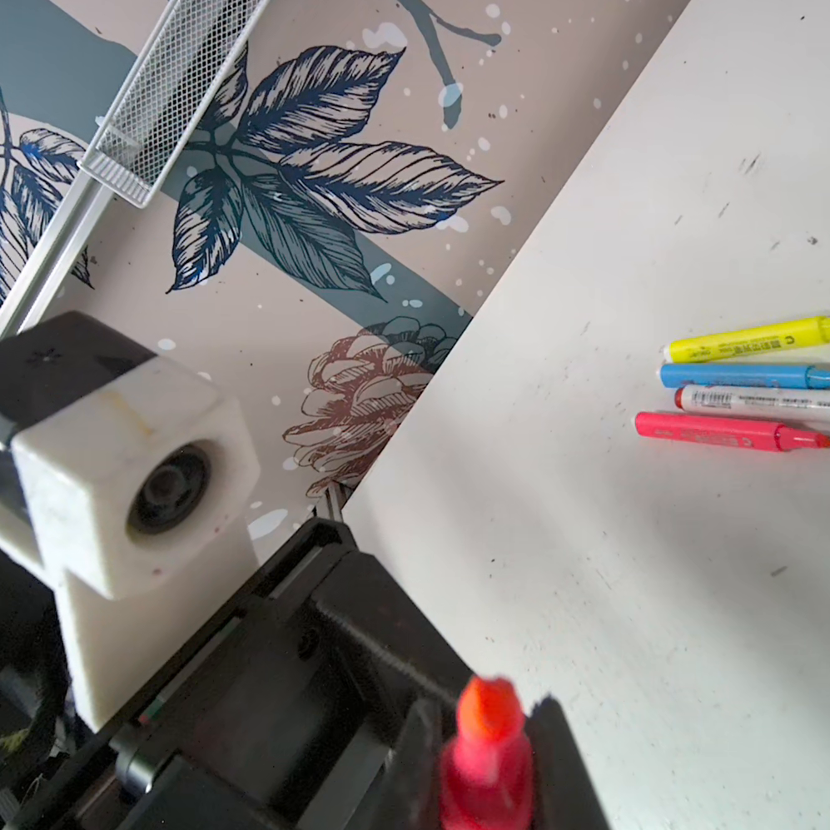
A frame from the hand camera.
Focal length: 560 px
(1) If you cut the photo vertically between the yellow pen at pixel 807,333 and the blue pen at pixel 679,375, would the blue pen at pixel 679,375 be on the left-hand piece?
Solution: yes
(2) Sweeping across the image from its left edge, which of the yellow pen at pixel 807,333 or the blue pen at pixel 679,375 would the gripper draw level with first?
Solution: the blue pen
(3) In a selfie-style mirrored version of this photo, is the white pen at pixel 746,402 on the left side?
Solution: yes
